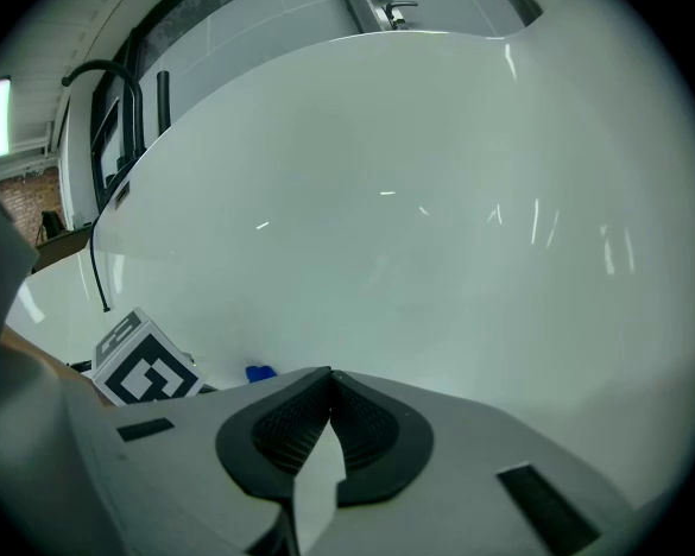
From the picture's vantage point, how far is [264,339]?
0.196 meters

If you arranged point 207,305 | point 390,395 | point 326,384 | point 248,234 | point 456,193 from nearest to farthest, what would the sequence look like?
point 390,395, point 326,384, point 456,193, point 248,234, point 207,305

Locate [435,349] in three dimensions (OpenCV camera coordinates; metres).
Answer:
(0.093, 0.075, 0.171)

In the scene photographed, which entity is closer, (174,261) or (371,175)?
(371,175)

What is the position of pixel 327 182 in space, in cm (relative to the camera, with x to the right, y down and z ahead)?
(-1.7, -8.6, 14.9)

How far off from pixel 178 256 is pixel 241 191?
0.141 m

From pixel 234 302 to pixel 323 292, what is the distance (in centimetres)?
11.4

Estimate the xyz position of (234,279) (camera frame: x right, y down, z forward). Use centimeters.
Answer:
(-13.0, 0.1, 18.4)

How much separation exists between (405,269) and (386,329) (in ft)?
0.207

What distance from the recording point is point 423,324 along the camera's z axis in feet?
0.549

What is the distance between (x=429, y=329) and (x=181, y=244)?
323 millimetres

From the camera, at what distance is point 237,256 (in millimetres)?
178

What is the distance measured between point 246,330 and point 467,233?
26.0 cm

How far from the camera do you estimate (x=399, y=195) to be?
14.4 cm

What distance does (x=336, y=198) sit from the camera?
15.2 centimetres

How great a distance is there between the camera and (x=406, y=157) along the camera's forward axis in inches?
5.34

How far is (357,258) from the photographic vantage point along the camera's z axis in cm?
16.1

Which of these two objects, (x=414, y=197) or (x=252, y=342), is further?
(x=252, y=342)

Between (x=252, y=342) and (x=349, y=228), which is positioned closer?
(x=349, y=228)

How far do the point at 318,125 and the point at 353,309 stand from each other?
0.180 m

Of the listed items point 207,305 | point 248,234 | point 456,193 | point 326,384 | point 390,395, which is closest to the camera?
point 390,395

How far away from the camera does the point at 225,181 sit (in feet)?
0.528

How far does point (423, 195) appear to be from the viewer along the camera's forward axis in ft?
0.463
